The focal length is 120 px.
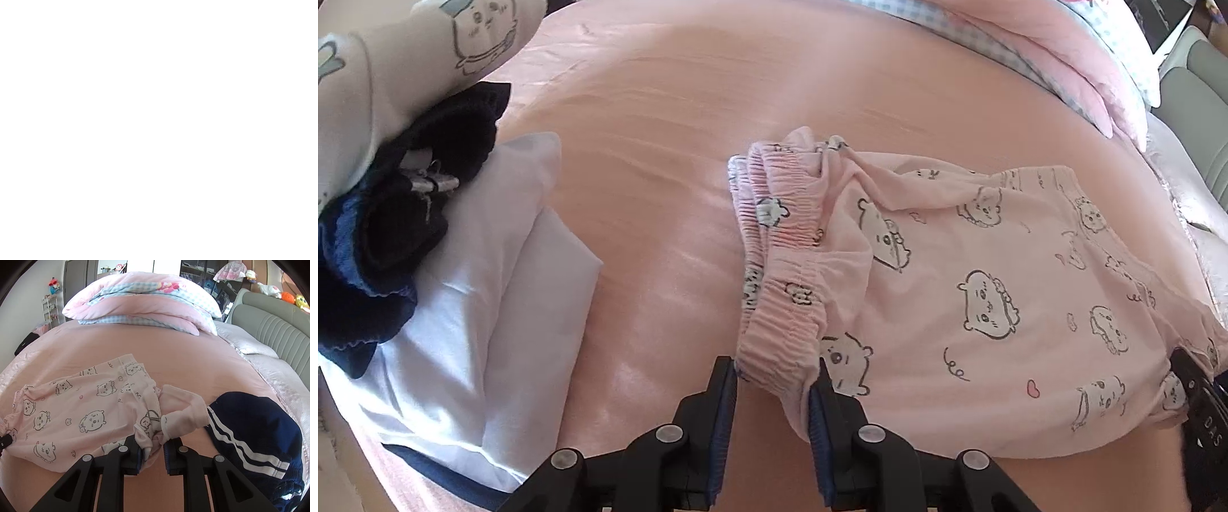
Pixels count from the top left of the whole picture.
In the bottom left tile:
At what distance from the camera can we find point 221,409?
0.688ft

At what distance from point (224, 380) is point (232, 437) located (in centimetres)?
18.8

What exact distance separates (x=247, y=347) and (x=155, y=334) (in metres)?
0.524

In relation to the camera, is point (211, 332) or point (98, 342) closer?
point (98, 342)

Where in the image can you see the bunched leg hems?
(153,430)

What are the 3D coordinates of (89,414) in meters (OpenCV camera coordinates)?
(-0.100, 0.028, 0.163)

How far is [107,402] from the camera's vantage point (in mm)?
178

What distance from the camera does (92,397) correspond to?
185mm

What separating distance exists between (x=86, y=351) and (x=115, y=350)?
110mm

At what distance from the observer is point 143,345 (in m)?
0.402

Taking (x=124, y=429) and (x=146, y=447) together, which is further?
(x=124, y=429)

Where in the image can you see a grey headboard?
(271, 327)

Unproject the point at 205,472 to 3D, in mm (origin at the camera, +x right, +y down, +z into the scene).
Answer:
(34, 52, 63)

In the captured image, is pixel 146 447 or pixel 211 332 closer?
pixel 146 447

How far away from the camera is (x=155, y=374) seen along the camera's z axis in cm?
28.7

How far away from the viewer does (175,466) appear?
67 mm

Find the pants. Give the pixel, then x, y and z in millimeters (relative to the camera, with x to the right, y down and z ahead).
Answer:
(67, 411), at (-145, 27, 161)

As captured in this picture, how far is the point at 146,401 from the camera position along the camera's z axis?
11.3cm

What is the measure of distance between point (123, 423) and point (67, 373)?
0.848 ft

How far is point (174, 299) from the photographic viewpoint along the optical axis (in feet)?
1.560
